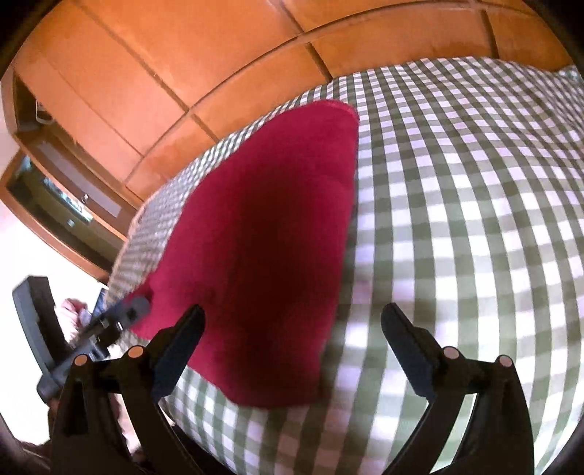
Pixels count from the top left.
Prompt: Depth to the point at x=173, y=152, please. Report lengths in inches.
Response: 29.3in

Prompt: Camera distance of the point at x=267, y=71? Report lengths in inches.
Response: 16.5in

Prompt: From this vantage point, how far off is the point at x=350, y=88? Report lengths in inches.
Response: 13.5in

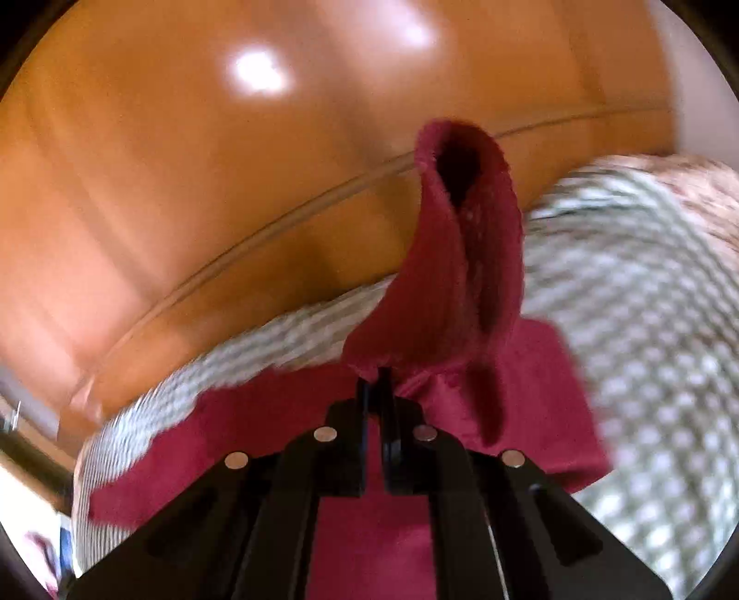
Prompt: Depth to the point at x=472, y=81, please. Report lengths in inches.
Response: 10.2in

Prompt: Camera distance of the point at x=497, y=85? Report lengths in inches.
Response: 10.3in

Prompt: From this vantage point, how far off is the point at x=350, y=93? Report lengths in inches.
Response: 10.2in

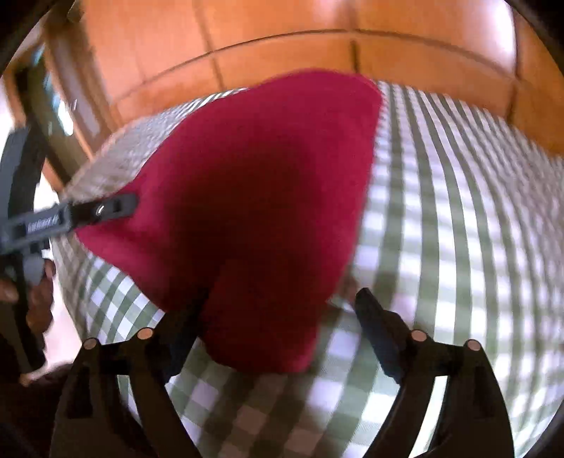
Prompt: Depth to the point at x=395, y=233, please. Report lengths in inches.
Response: 5.6in

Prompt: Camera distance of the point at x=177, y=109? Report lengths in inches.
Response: 17.4in

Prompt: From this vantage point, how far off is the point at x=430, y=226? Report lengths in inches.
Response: 5.5in

